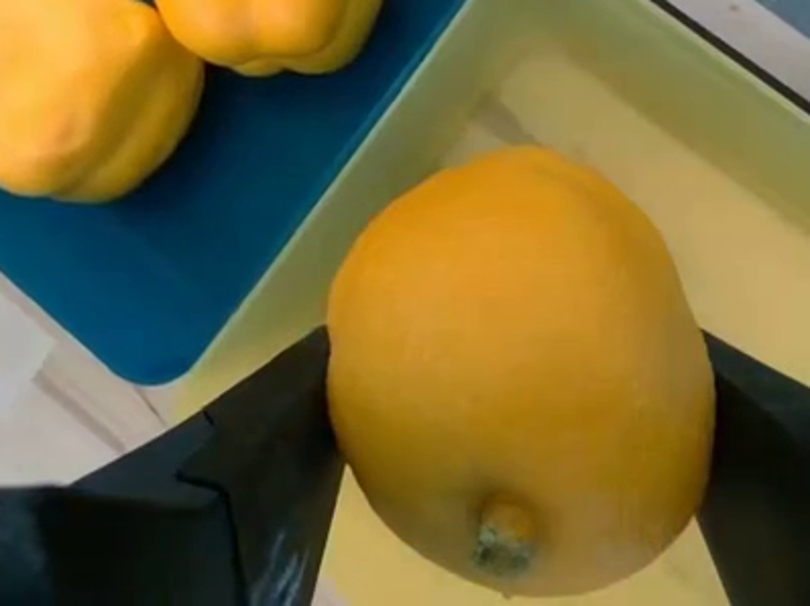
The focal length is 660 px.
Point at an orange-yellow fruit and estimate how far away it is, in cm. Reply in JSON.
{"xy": [522, 379], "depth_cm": 6.8}
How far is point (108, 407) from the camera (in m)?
0.272
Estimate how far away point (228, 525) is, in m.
0.062
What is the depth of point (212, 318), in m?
0.260
